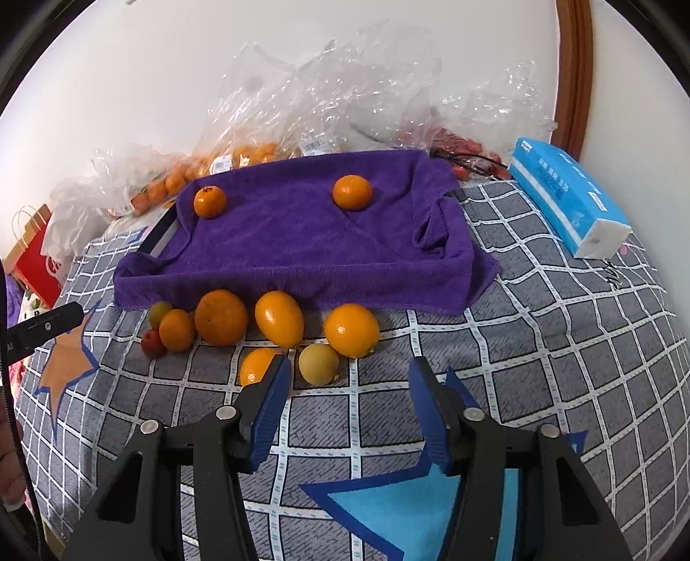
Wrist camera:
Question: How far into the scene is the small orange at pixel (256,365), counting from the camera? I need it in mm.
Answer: 145 mm.

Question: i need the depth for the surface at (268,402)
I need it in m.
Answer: 0.081 m.

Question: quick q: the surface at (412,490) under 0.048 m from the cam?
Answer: No.

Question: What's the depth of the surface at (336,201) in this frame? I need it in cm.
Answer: 26.9 cm.

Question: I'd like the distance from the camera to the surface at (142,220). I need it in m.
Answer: 0.366 m.

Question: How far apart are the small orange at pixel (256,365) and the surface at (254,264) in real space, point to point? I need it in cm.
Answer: 11.7 cm.

